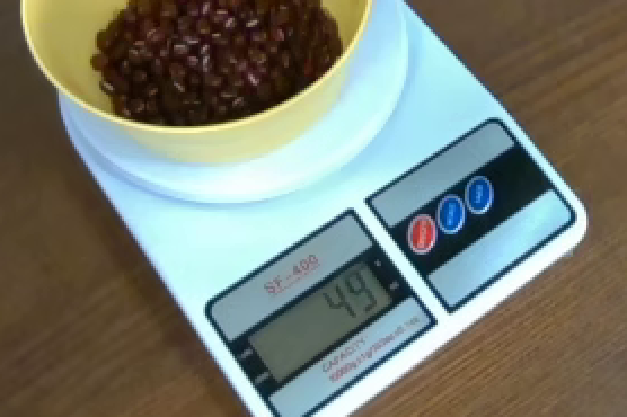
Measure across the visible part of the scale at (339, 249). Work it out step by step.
Real size ≈ 15.1 cm
Edge pixels: (166, 282), (473, 77)
Size in pixels = √((473 - 166)² + (282 - 77)²) = 369 px
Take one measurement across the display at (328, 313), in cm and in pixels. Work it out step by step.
Real size ≈ 5.2 cm
Edge pixels: (264, 360), (378, 279)
Size in pixels = √((378 - 264)² + (360 - 279)²) = 140 px
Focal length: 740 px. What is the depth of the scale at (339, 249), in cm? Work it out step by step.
Depth = focal length × real size / size in pixels = 740 × 15.1 / 369 = 30.3 cm
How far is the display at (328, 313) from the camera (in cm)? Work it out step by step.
Depth = focal length × real size / size in pixels = 740 × 5.2 / 140 = 27.5 cm
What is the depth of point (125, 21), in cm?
28.5
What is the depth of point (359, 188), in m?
0.291
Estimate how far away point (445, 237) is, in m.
0.290
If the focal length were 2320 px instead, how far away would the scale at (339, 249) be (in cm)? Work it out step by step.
Depth = focal length × real size / size in pixels = 2320 × 15.1 / 369 = 94.9 cm
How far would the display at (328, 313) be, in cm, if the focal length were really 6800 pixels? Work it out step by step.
Depth = focal length × real size / size in pixels = 6800 × 5.2 / 140 = 252.6 cm
